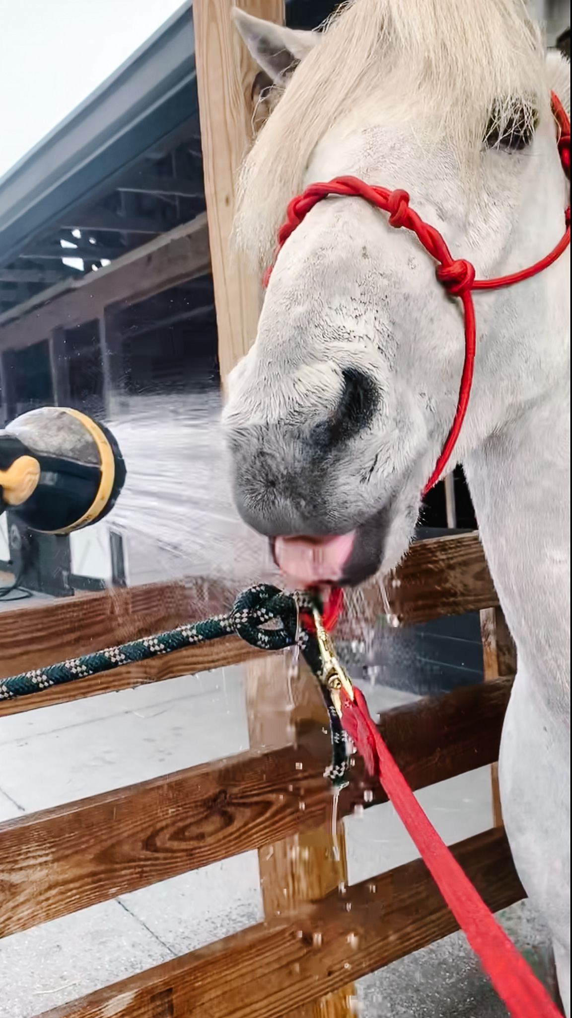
Does the camera see the red rope halter seen at (x=440, y=251) from a shorter distance than the rope loop seen at (x=264, y=613)? Reply YES or NO. -> YES
Does the camera see pixel (x=328, y=388) from a shorter distance than pixel (x=517, y=247)? Reply YES or NO. -> YES
Does the camera see pixel (x=532, y=231) from a shorter distance than pixel (x=278, y=605)? Reply YES or NO. -> YES
Now find how far the rope loop seen at (x=264, y=613) is from the red rope halter seen at (x=440, y=251). Give it in cm. -> Around 39cm
Please compute the straight-line distance between pixel (x=278, y=605) and pixel (x=532, y=231). Give it in cm. -> Around 42cm
